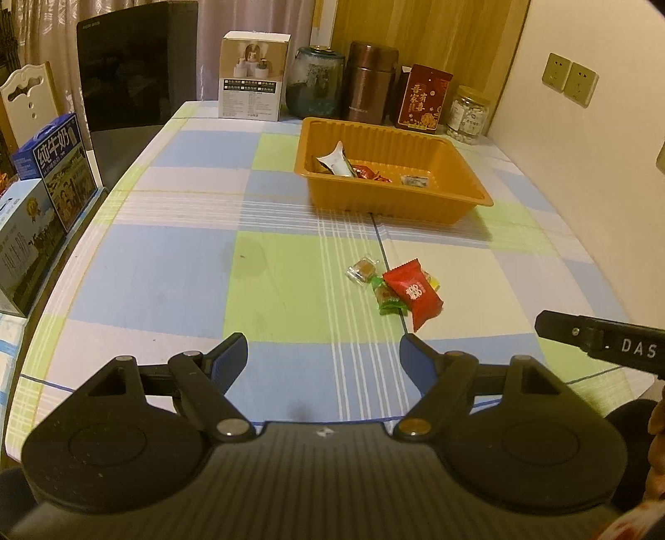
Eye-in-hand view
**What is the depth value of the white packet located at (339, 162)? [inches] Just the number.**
17

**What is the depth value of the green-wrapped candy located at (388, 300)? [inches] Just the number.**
12

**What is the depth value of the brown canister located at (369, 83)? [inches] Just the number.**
23

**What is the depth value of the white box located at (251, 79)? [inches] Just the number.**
21

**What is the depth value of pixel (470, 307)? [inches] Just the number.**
13

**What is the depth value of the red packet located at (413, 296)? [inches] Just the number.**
12

